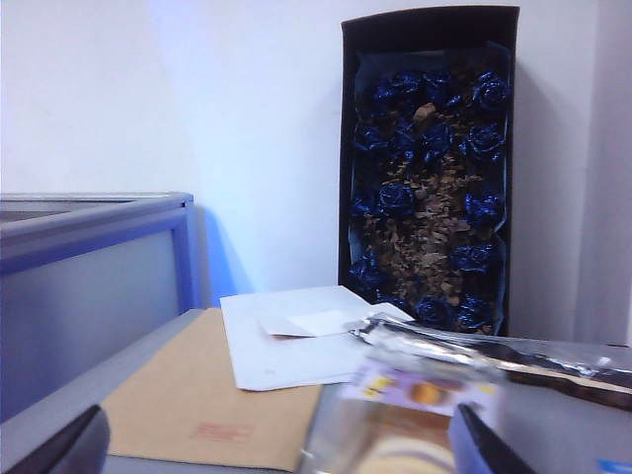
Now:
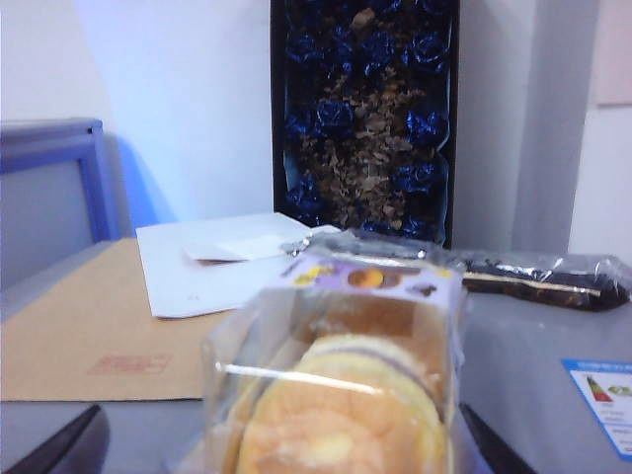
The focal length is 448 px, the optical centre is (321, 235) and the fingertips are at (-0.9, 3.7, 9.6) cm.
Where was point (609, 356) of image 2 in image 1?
out of view
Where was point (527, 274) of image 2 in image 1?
[573, 369]
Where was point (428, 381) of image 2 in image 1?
out of view
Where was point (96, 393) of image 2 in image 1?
[197, 456]
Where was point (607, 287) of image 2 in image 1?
out of view
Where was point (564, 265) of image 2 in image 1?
[609, 362]
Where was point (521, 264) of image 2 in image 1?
[568, 358]
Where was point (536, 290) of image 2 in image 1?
[580, 387]
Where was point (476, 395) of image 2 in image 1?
out of view
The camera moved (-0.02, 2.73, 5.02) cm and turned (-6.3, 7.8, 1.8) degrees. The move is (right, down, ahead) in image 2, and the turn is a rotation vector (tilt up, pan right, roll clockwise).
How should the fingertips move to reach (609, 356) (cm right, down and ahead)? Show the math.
Same point in image 1: out of view, so can't triangulate
Depth ≈ 22.1 cm
Right of the camera = (x - centre x) × depth / focal length = (609 - 321) × 22.1 / 448 = 14.2 cm
Down from the camera = (y - centre y) × depth / focal length = (356 - 235) × 22.1 / 448 = 6.0 cm
From the fingertips = (right, down, depth) - fingertips = (14.2, 6.0, 22.1) - (-0.9, 3.7, 9.6) = (15.1, 2.3, 12.5) cm
Would closing now pinch that exact spot? no
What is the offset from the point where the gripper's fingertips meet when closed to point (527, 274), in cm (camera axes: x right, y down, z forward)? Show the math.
Same point in image 1: (573, 369)
Lens distortion: small
Corrected for the turn = (573, 369) rotated by (6.3, -7.8, -1.8) degrees = (496, 304)
Disparity in x = 496 - 527 = -31 px
Pixels from centre = 496 - 321 = 175 px
Depth = (focal length × move right - pixels from centre × move ahead) / disparity = (448 × (-0.02) - 175 × 5.02) / (-31) = (-8.96 - 878.5) / (-31) = -887.46 / (-31) = 28.6 cm
Right of the camera = (x - centre x) × depth / focal length = (527 - 321) × 28.6 / 448 = 13.2 cm
Down from the camera = (y - centre y) × depth / focal length = (274 - 235) × 28.6 / 448 = 2.5 cm
From the fingertips = (right, down, depth) - fingertips = (13.2, 2.5, 28.6) - (-0.9, 3.7, 9.6) = (14.1, -1.2, 19.0) cm
Would closing now pinch that exact spot? no
